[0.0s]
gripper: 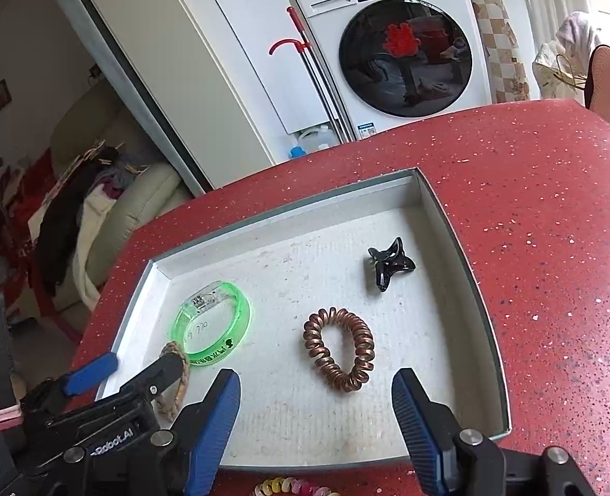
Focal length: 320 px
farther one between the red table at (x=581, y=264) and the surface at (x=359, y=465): the red table at (x=581, y=264)
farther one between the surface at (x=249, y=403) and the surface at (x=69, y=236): the surface at (x=69, y=236)
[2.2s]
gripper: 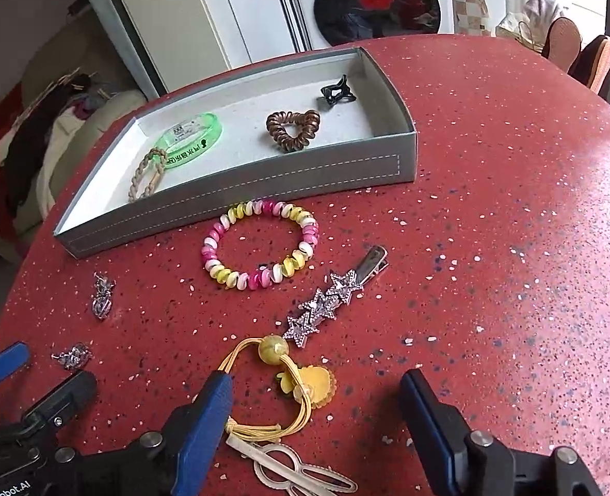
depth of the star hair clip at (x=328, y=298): 0.142m
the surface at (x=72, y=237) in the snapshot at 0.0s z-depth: 0.939m
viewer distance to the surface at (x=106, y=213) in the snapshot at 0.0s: 0.959m
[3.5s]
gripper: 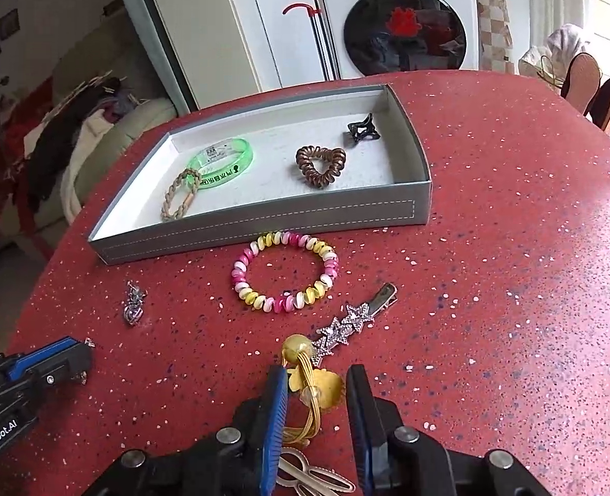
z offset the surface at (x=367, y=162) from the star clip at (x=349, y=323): 0.109m
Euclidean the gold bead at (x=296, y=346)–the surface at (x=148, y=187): 0.299m
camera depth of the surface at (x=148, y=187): 0.338m
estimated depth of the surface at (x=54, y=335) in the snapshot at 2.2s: 0.190m
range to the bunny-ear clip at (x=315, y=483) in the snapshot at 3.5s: 0.114m
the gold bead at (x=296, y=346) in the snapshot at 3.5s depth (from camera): 0.131m
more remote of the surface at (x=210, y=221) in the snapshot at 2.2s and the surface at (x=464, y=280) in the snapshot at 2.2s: the surface at (x=210, y=221) in the snapshot at 2.2s
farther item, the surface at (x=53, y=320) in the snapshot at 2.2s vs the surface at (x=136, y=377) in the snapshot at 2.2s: the surface at (x=53, y=320) in the snapshot at 2.2s
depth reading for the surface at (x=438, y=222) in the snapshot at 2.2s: 0.165m
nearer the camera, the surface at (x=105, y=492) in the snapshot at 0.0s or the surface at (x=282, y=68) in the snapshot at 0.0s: the surface at (x=105, y=492) in the snapshot at 0.0s
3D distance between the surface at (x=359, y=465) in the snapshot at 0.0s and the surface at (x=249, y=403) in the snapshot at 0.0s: 0.099m
